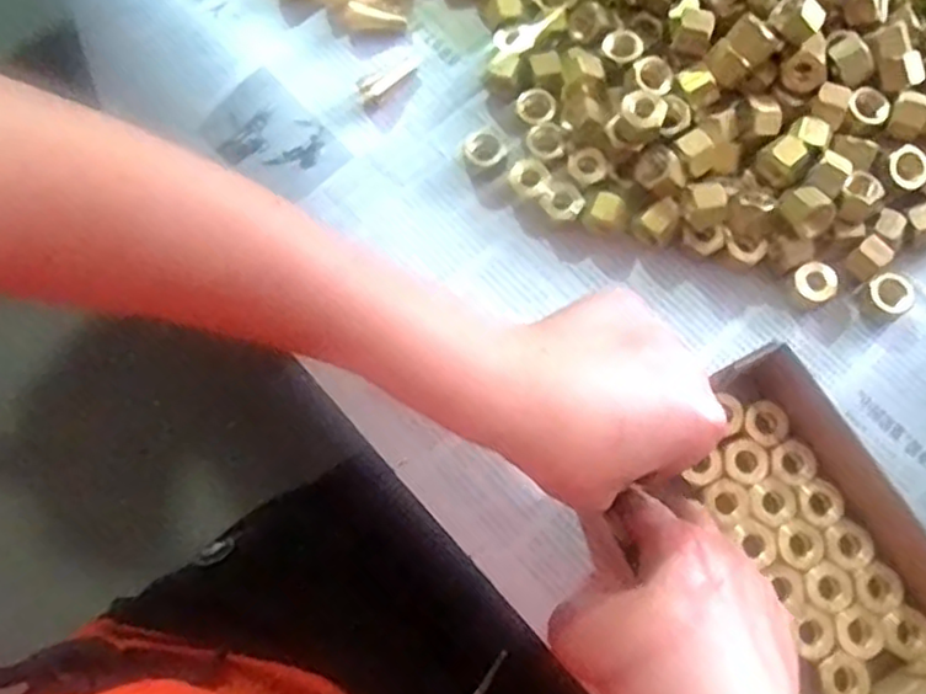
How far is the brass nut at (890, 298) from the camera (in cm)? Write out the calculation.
Edge pixels: (865, 295), (916, 295)
Real size ≈ 2.7 cm
Apparent size = 916 - 865 = 51 px
Focal length ≈ 800 px
Distance from the camera = focal length * real size / apparent size = 800 * 2.7 / 51 = 42.4 cm
